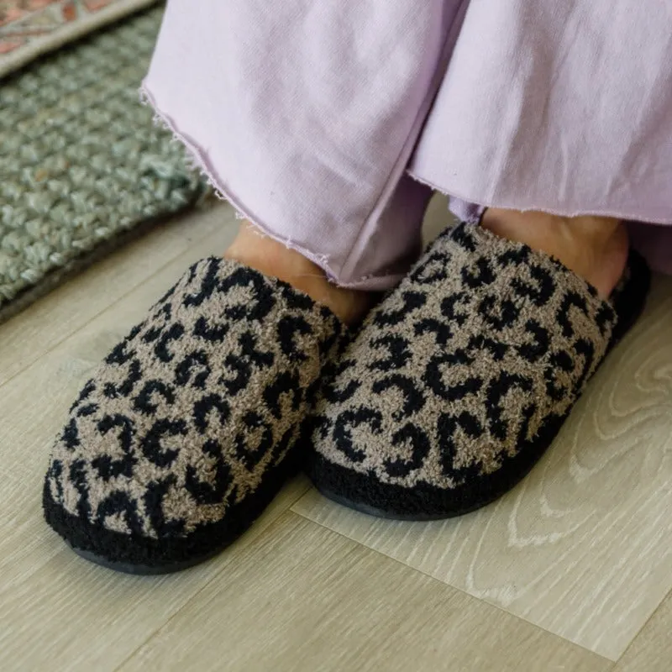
Query: will need to grip the leopard print slipper at <464, 377>, how wide is it
Result: 123 millimetres.
Query: the depth at the black rubber sole at <480, 486>?
Result: 781 millimetres.
Query: Depth reading at the leopard print slipper at <464, 377>?
Result: 791 millimetres.
